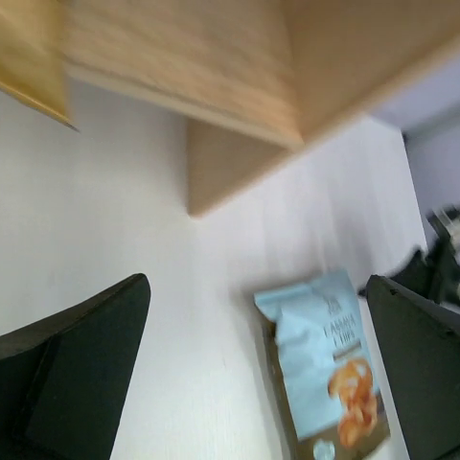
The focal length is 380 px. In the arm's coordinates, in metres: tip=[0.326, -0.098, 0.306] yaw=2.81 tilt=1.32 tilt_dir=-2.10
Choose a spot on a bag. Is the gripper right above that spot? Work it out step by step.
Bag: at (328, 393)
Spot straight below the gripper: (76, 341)
Error right in the picture ≈ 0.280 m
Error up in the picture ≈ -0.044 m
Picture right, in the arm's axes = (cos(yaw), sin(yaw)) = (cos(2.81), sin(2.81)) = (-0.946, 0.326)
Picture up, in the arm's axes = (-sin(yaw), cos(yaw)) = (-0.326, -0.946)
Move = error right × picture right + error up × picture up = 0.280 × (-0.946, 0.326) + (-0.044) × (-0.326, -0.946) = (-0.251, 0.133) m
Goal = tip + move = (0.326, -0.098) + (-0.251, 0.133) = (0.075, 0.035) m
Length of the move = √((-0.251)² + 0.133²) = 0.284 m
Lined up (within 0.02 m)? 0.284 ≥ 0.02, so no
